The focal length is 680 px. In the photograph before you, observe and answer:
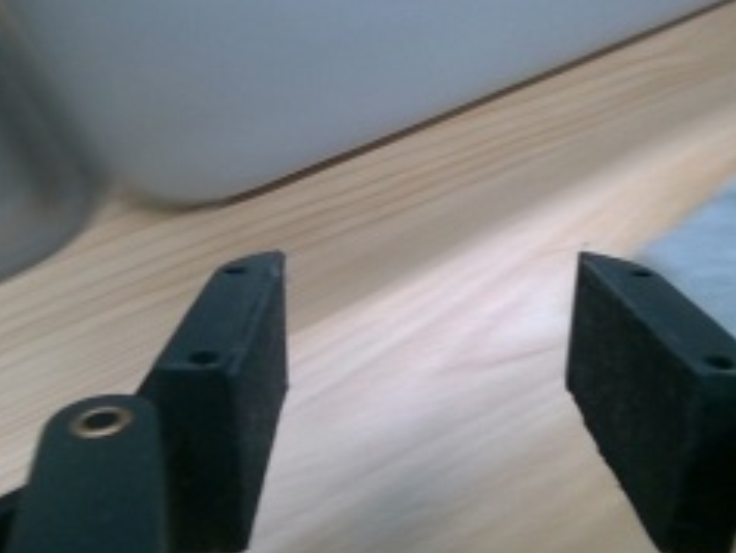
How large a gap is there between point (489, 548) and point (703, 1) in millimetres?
208

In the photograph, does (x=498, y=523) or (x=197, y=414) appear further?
(x=498, y=523)

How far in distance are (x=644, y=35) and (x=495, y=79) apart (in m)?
0.071

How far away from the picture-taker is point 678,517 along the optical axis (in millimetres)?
73

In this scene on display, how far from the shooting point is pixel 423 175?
7.27 inches

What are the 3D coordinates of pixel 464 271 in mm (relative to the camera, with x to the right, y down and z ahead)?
(23, -1, 164)

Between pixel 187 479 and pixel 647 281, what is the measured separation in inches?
2.48

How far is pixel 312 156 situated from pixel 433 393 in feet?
0.237

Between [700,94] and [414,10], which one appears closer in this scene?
[414,10]

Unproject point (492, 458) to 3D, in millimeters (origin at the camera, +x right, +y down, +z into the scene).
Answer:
(25, 36, 134)

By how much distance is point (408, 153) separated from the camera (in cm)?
19.0

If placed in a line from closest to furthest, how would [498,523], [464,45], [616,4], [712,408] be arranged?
[712,408] → [498,523] → [464,45] → [616,4]

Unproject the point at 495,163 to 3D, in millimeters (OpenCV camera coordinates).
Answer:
(36, -32, 188)

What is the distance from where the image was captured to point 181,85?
0.142 meters

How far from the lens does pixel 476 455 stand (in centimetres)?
13.4

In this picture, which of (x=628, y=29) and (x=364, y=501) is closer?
(x=364, y=501)

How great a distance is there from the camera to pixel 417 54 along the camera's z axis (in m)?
0.173

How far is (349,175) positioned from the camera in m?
0.184

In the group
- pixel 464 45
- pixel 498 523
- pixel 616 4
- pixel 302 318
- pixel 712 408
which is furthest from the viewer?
pixel 616 4

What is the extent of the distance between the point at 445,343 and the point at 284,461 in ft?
0.144

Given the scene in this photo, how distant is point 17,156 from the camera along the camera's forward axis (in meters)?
0.182

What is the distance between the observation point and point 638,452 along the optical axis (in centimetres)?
8.1

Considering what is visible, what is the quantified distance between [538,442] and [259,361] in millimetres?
76
